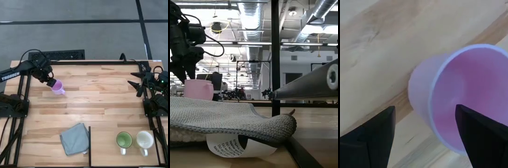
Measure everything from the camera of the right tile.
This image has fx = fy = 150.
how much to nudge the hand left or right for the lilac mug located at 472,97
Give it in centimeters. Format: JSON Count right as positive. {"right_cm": 6.5}
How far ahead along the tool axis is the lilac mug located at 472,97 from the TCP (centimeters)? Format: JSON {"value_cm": 7.1}
